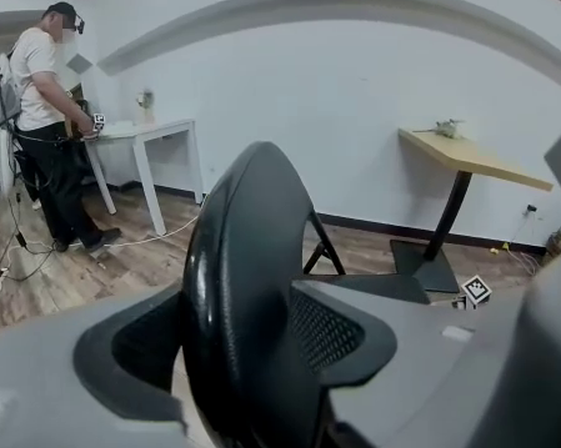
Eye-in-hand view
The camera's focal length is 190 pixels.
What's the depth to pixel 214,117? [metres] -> Maybe 1.197 m.
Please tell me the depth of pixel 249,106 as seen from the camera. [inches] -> It's roughly 43.5 in from the lens.
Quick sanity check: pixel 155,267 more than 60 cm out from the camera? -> Yes.
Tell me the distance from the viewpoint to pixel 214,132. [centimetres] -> Close to 126.6 cm.
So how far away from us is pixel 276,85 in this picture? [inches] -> Maybe 39.2 in.
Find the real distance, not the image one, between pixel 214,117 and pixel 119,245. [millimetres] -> About 1211 mm, straight-line.
